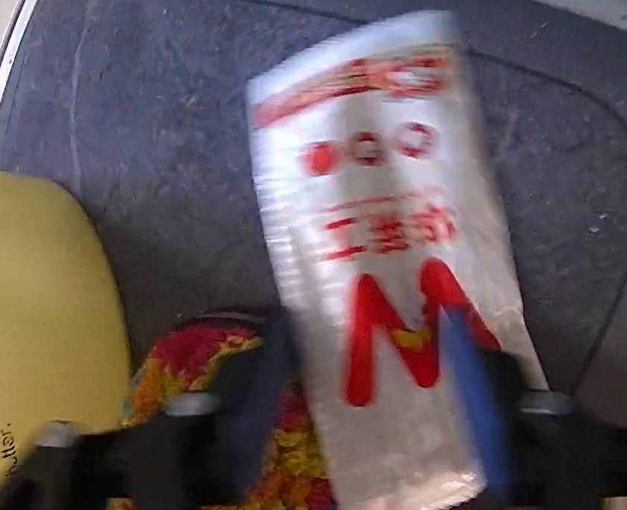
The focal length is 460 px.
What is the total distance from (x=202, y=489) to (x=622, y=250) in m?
0.104

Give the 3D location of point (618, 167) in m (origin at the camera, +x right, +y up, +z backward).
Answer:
(0.072, 0.020, -0.091)

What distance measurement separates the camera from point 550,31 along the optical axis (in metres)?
0.097

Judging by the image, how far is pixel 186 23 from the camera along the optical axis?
15.3 centimetres

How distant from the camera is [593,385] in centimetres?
9.7

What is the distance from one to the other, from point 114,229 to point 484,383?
147 mm

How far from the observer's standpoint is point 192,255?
153 millimetres

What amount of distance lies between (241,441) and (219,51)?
12.4 cm

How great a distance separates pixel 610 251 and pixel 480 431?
5.3 cm

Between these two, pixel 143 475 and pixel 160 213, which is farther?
pixel 160 213

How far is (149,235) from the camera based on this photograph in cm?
16.3

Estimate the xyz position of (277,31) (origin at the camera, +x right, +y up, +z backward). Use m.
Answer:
(-0.013, 0.070, -0.134)

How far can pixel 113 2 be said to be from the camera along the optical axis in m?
0.175

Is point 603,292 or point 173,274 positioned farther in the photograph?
point 173,274

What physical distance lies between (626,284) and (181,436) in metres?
0.102

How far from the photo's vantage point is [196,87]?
0.492 ft

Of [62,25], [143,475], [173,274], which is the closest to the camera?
[143,475]

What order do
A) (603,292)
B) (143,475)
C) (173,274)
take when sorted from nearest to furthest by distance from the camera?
(143,475) < (603,292) < (173,274)

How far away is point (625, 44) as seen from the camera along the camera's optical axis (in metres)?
0.087

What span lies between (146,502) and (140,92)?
0.494 feet

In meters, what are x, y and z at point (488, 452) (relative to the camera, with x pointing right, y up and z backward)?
(0.031, -0.037, -0.075)

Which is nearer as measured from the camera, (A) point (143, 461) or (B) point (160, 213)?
(A) point (143, 461)

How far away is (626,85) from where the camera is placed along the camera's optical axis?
0.089m
